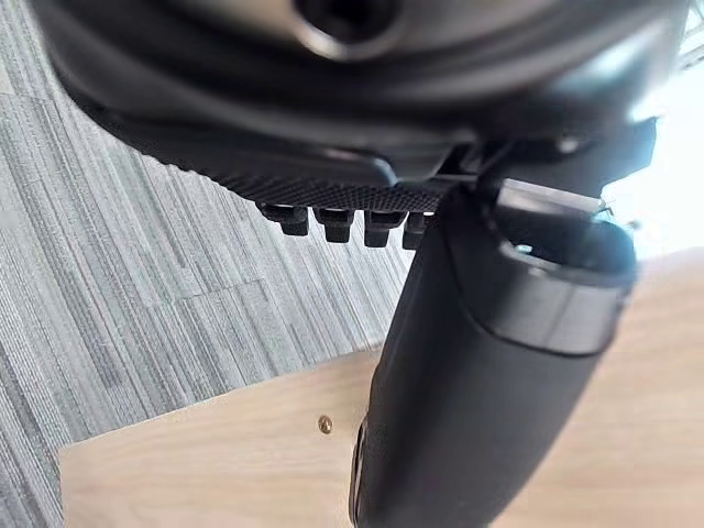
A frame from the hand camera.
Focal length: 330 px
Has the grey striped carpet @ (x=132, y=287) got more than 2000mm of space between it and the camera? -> No
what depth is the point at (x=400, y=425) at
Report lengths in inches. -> Roughly 2.2in
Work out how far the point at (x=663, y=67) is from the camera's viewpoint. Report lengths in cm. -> Roughly 4.0cm
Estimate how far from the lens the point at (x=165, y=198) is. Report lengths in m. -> Roughly 0.826m
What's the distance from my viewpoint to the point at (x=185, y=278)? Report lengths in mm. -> Roughly 795mm
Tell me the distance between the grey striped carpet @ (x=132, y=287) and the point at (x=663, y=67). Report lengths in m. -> Roughly 0.859m
